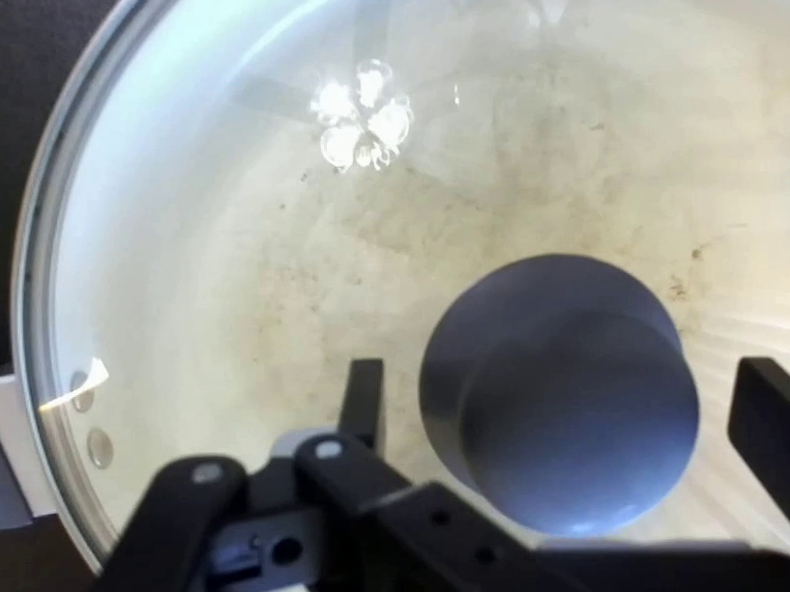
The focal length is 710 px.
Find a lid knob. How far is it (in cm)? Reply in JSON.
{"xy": [578, 425], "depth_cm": 15.4}
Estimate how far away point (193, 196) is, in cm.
24.2
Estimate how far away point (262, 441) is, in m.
0.267
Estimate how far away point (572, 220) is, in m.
0.259
